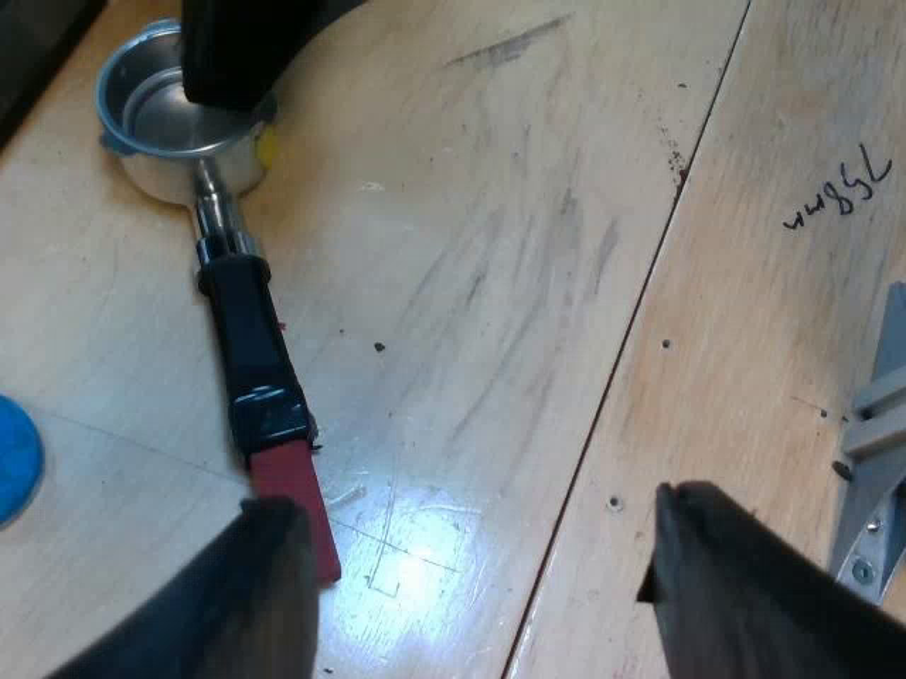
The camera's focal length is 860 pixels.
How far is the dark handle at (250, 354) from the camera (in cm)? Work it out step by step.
True size ≈ 2.1 cm
Edges: (222, 363), (284, 345)
Size in pixels = √((284 − 222)² + (363 − 345)²) = 65 px
Depth = focal length × true size / size in pixels = 860 × 2.1 / 65 = 27.8 cm
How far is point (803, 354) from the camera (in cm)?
35.6
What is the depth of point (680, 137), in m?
0.383
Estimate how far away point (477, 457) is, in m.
0.319
